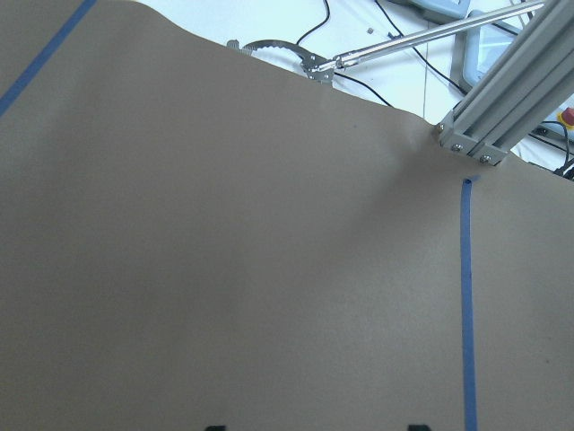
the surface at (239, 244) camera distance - 32cm
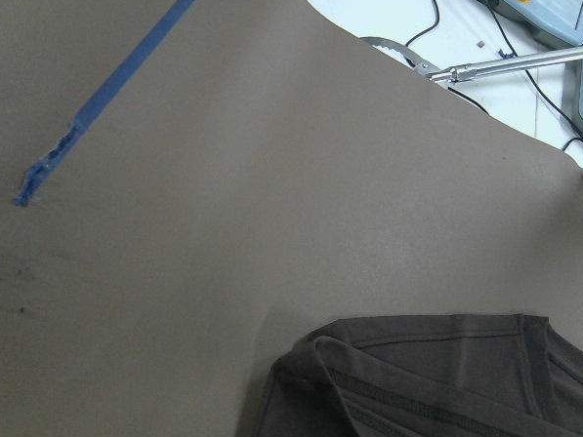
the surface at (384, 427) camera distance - 24cm
